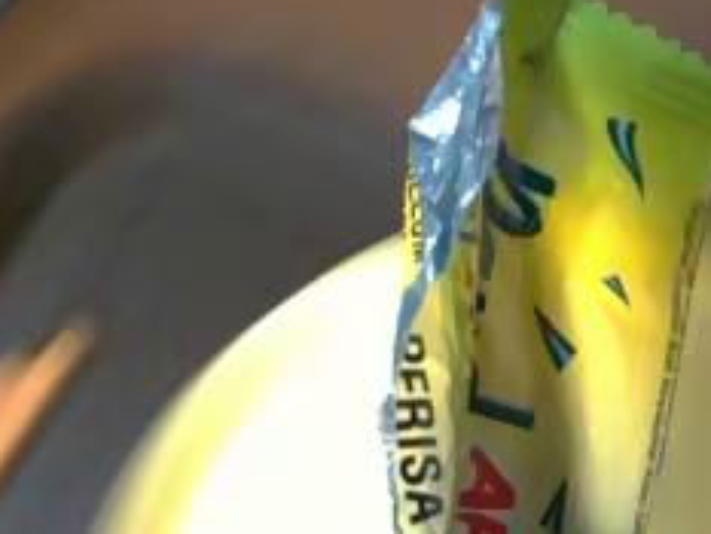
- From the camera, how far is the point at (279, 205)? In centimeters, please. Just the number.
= 24.3
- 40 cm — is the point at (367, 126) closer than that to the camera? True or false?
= true
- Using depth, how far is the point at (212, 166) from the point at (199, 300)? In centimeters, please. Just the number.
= 3.6
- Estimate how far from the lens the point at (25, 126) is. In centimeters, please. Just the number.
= 25.0
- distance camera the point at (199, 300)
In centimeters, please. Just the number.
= 23.3
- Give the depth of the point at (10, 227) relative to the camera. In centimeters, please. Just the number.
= 24.0
